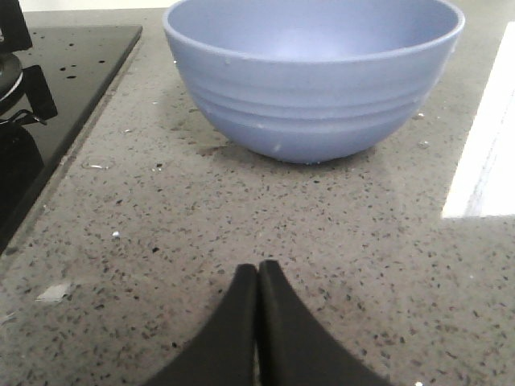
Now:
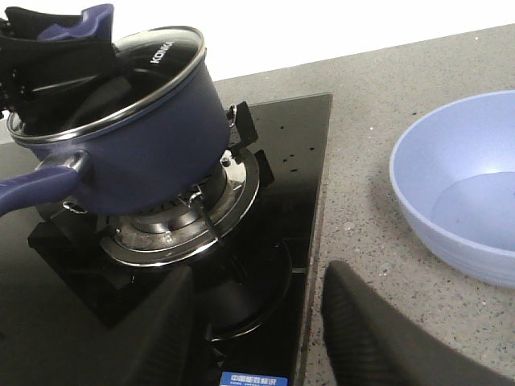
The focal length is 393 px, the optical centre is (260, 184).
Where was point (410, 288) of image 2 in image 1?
[186, 179]
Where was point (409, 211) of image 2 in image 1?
[175, 41]
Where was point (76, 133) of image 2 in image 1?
out of view
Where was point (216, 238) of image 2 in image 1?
out of view
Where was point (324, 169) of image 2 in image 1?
[113, 82]
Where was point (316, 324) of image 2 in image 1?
[44, 223]
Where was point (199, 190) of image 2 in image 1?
out of view
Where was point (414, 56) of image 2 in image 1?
hidden
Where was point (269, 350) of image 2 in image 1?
out of view
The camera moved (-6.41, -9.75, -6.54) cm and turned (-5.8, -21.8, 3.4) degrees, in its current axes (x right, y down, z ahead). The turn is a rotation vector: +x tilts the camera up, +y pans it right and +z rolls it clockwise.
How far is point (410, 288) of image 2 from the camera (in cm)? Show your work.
Same point in image 1: (186, 179)
Lens distortion: small
Corrected for the turn = (186, 179) rotated by (5.8, 21.8, -3.4) degrees = (336, 138)
Shift in y = 138 - 288 = -150 px
Pixels from centre = 138 - 184 = -46 px
Depth = (focal length * move down - pixels from centre * move ahead) / shift = (393 * (-9.75) - (-46) * (-6.54)) / (-150) = (-3831.75 - 300.84) / (-150) = -4132.59 / (-150) = 27.6 cm
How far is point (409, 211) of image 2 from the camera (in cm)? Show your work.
Same point in image 1: (175, 41)
Lens distortion: small
Corrected for the turn = (175, 41) rotated by (5.8, 21.8, -3.4) degrees = (316, -3)
Shift in y = -3 - 211 = -214 px
Pixels from centre = -3 - 184 = -187 px
Depth = (focal length * move down - pixels from centre * move ahead) / shift = (393 * (-9.75) - (-187) * (-6.54)) / (-214) = (-3831.75 - 1222.98) / (-214) = -5054.73 / (-214) = 23.6 cm
